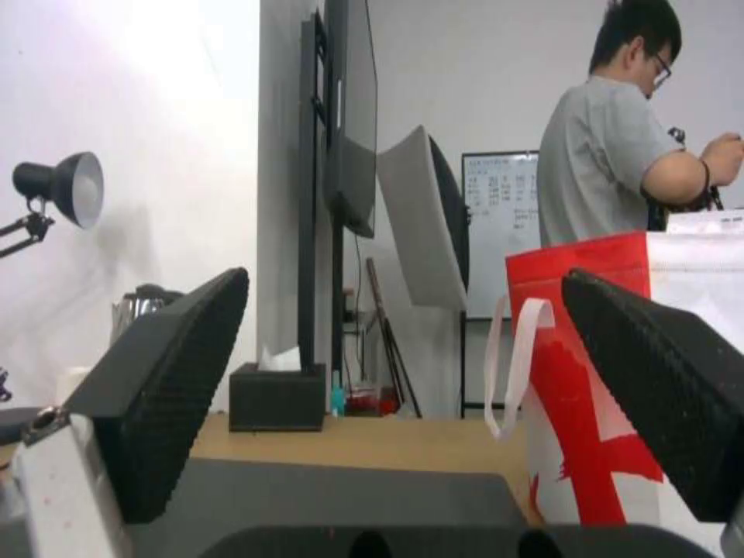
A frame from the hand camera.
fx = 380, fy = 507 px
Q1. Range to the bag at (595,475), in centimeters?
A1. 34.7 centimeters.

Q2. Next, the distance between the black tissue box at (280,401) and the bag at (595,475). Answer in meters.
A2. 0.629 meters.

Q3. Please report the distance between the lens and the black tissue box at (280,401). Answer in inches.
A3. 32.3 inches.

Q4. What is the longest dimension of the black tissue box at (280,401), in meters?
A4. 0.206 meters.

